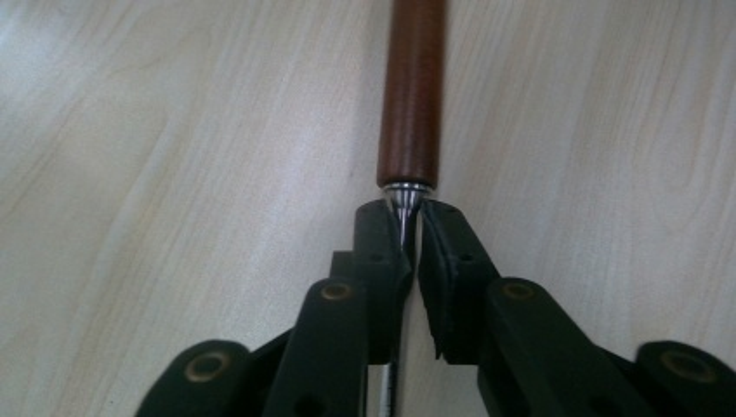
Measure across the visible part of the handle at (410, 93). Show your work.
Real size ≈ 1.5 cm
Edges: (384, 92), (440, 95)
Size in pixels = √((440 - 384)² + (95 - 92)²) = 56 px
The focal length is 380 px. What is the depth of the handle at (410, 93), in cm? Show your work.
Distance = focal length × real size / size in pixels = 380 × 1.5 / 56 = 10.2 cm
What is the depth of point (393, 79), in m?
0.103
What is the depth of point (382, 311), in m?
0.071
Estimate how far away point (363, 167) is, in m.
0.118
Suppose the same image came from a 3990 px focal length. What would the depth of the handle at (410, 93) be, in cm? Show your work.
Distance = focal length × real size / size in pixels = 3990 × 1.5 / 56 = 106.9 cm
